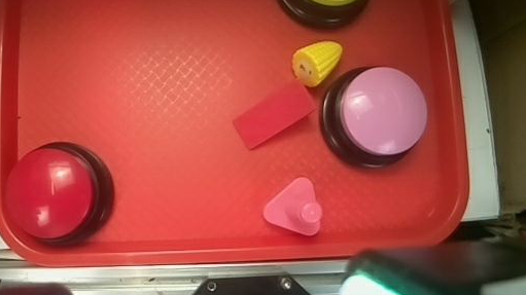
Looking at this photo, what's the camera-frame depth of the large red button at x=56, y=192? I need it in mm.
It's about 262 millimetres away.
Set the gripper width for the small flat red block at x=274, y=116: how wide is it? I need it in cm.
Close to 3.2 centimetres.
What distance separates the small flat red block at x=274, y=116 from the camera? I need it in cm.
Somewhere near 28.9 centimetres.
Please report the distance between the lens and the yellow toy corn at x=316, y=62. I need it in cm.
About 27.3 centimetres.
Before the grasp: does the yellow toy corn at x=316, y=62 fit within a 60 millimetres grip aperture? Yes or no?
Yes
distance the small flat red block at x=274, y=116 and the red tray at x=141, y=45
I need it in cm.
That's roughly 13.7 centimetres.
